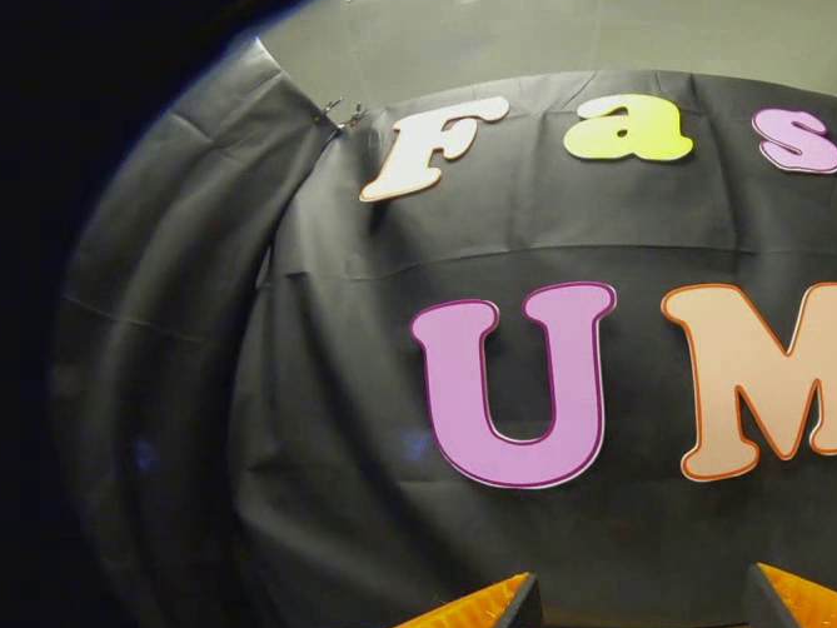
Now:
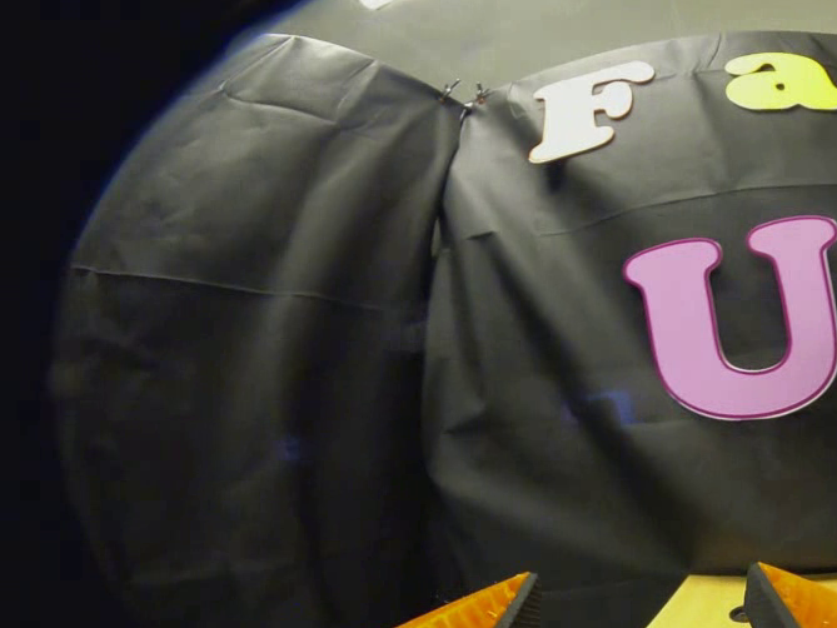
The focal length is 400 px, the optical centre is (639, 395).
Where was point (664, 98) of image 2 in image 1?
[503, 140]
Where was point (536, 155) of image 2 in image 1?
[366, 193]
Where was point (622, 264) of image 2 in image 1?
[410, 320]
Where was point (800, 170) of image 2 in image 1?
[606, 228]
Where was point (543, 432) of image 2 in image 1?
[329, 482]
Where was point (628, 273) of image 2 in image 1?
[414, 329]
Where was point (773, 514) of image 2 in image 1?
[545, 580]
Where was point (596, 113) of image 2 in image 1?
[434, 152]
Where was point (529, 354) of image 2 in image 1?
[320, 403]
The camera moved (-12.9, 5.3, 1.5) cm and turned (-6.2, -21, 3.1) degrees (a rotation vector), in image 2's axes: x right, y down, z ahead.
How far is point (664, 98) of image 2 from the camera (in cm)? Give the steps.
Match in image 1: (503, 140)
Lens distortion: too large to triangulate
Estimated depth ~ 60.8 cm
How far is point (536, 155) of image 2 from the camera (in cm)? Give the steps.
Match in image 1: (366, 193)
Lens distortion: too large to triangulate
Estimated depth ~ 68.2 cm
